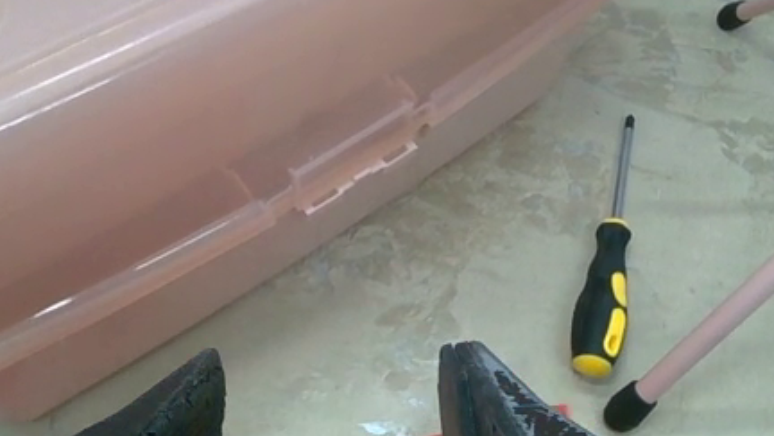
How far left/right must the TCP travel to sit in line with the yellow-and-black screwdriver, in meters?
The horizontal offset in the image from the tool tip to the yellow-and-black screwdriver is 0.128 metres to the right.
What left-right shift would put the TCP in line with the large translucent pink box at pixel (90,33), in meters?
Taken left-right from the claw, the large translucent pink box is located 0.094 metres to the left.
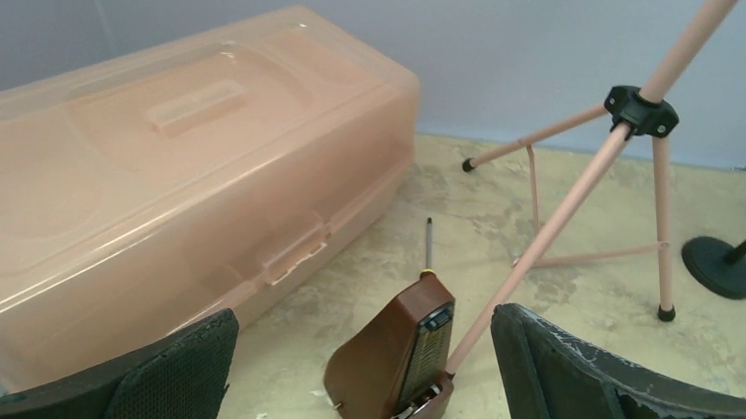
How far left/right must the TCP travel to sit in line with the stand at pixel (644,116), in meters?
The horizontal offset in the image from the tool tip to the stand at pixel (644,116) is 0.215 metres to the right.
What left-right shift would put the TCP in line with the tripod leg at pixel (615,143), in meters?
Taken left-right from the claw, the tripod leg at pixel (615,143) is located 0.198 metres to the right.
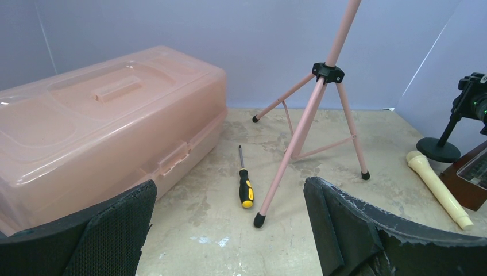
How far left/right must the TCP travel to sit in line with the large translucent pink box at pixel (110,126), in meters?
The horizontal offset in the image from the tool tip to the large translucent pink box is 0.176 metres to the left.
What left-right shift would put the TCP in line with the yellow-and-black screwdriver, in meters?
Taken left-right from the claw, the yellow-and-black screwdriver is located 0.006 metres to the right.
